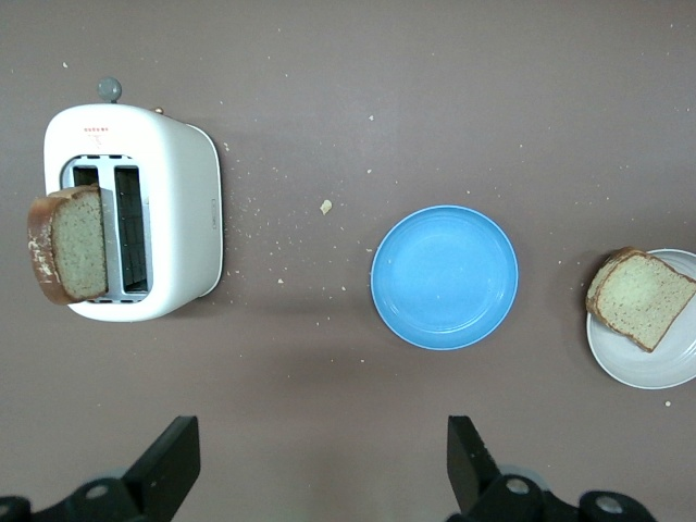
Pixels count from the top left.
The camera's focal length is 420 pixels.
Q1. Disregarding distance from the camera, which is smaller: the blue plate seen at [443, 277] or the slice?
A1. The slice.

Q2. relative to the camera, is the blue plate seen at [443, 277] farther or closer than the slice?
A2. Farther.

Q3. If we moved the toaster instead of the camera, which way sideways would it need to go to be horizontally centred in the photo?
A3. Right.

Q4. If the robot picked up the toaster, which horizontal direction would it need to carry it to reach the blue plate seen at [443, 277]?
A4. Right.

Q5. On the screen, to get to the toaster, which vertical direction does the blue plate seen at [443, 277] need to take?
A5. Up.

